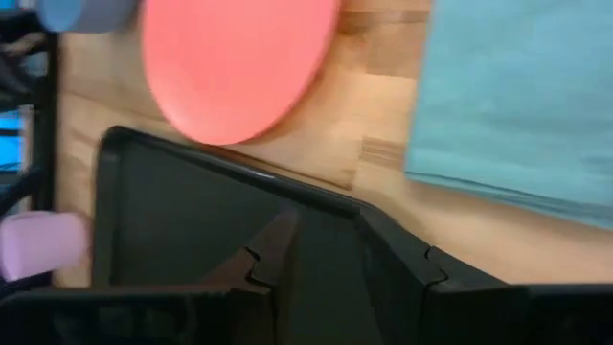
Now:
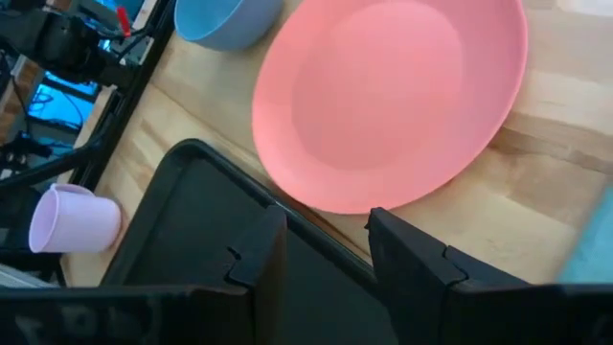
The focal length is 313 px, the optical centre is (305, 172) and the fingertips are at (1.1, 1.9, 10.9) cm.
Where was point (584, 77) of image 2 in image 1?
out of view
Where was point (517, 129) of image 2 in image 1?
[357, 9]
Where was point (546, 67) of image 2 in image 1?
out of view
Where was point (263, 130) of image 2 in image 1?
[165, 92]
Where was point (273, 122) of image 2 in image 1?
[170, 80]
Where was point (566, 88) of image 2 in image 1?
out of view
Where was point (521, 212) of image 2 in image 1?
[378, 81]
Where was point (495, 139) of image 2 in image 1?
[341, 24]
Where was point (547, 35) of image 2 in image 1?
out of view
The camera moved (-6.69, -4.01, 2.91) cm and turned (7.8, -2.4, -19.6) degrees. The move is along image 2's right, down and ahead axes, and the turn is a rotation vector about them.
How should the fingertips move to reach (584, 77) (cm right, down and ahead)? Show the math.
In image 1: out of view, so can't triangulate
Depth ≈ 20.1 cm
Right of the camera ≈ 18.2 cm
Down from the camera ≈ -6.2 cm
Offset = (right, down, depth) − fingertips = (18.2, -6.2, 20.1) − (1.1, 1.9, 10.9) = (17.1, -8.1, 9.2) cm
Between the fingers? no
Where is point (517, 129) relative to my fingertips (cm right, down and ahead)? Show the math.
In image 1: (357, 9)
Lens distortion: small
With the camera's turn undone = (357, 9) rotated by (-7.8, 2.4, 19.6) degrees = (410, 85)
Shift in x = 410 − 517 = -107 px
Pixels from centre = 410 − 305 = 105 px
Depth = (focal length × move right − pixels from centre × move ahead) ÷ shift = (313 × (-6.69) − 105 × 2.91) ÷ (-107) = (-2093.97 − 305.55) ÷ (-107) = -2399.52 ÷ (-107) = 22.4 cm
Right of the camera ≈ 15.4 cm
Down from the camera ≈ -3.1 cm
Offset = (right, down, depth) − fingertips = (15.4, -3.1, 22.4) − (1.1, 1.9, 10.9) = (14.3, -5.0, 11.5) cm
Between the fingers? no
